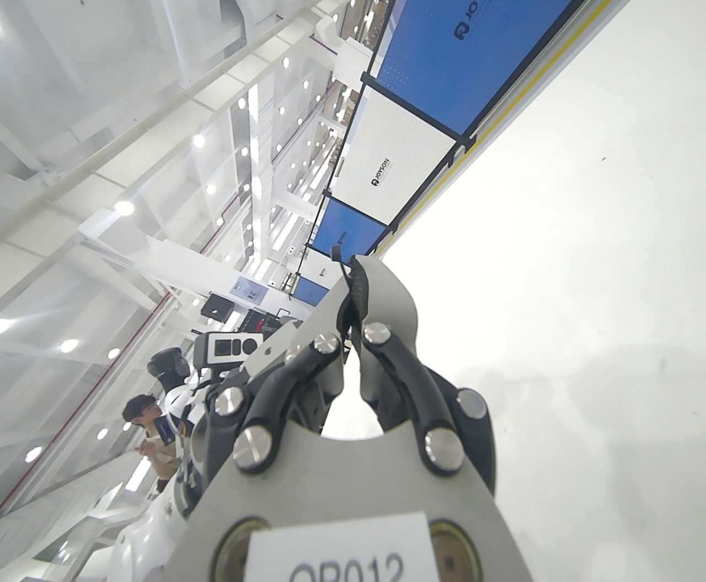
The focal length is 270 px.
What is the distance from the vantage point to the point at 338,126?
823.2 centimetres

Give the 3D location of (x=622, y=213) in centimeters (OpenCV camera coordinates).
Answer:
(19.2, -4.7, 18.1)

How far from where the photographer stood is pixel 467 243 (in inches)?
14.08

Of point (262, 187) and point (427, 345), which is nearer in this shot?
point (427, 345)

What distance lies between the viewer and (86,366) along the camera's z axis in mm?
5767

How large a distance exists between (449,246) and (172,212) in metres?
7.776

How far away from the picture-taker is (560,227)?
22.6 centimetres

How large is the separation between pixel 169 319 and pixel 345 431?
8358 mm

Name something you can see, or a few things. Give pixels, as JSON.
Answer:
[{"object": "black strip", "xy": [341, 265]}]

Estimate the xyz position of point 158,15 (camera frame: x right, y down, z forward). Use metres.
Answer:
(-4.104, -5.345, 4.914)

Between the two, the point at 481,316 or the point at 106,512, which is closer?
the point at 481,316

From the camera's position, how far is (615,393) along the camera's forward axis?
140 mm

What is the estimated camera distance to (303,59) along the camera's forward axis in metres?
8.058

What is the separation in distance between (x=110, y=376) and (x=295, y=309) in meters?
4.952

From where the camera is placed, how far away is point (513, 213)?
294 mm

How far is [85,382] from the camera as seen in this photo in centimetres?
584.0

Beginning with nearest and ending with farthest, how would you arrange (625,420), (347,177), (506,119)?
(625,420) < (506,119) < (347,177)

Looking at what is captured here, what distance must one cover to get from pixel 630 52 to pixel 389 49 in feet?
7.422
